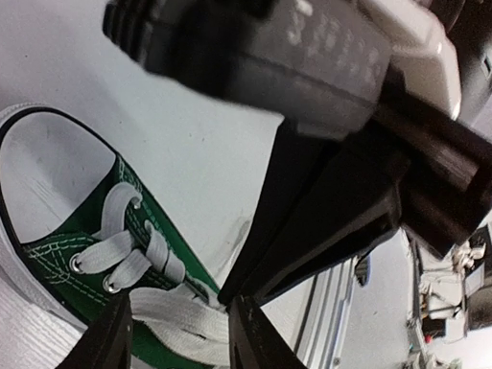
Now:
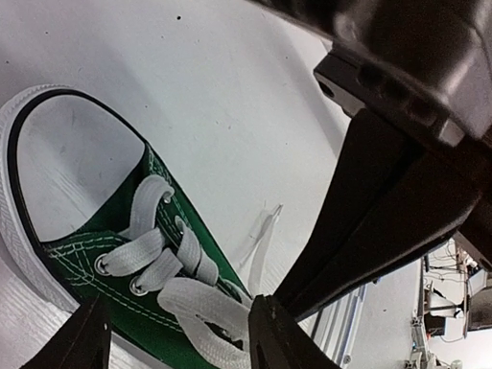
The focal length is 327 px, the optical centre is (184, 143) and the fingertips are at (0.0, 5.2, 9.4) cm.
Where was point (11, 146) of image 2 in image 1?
out of view
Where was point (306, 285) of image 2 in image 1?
[249, 273]
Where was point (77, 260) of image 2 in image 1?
[53, 259]
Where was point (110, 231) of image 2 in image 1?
[83, 232]
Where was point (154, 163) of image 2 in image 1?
[125, 172]
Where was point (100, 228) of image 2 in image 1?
[73, 230]
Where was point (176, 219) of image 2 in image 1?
[146, 223]
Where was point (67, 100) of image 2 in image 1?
[42, 116]
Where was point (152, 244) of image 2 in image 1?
[121, 244]
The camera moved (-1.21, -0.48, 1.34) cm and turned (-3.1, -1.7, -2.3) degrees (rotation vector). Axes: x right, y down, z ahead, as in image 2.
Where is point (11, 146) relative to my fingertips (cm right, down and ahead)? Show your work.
In image 1: out of view, so can't triangulate
Estimated depth ≈ 11.0 cm
Right of the camera ≈ -6.4 cm
Down from the camera ≈ 0.1 cm
From the fingertips = (right, down, depth) - fingertips = (-6.4, 0.1, 11.0) - (0.0, 5.2, 9.4) = (-6.4, -5.1, 1.6) cm
Would the fingertips close on that exact spot? no
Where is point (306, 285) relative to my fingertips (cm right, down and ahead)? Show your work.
In image 1: (249, 273)
Lens distortion: too large to triangulate
Estimated depth ≈ 9.5 cm
Right of the camera ≈ 4.0 cm
Down from the camera ≈ 4.6 cm
From the fingertips = (right, down, depth) - fingertips = (4.0, 4.6, 9.5) - (0.0, 5.2, 9.4) = (4.0, -0.6, 0.1) cm
Would the fingertips close on that exact spot? maybe
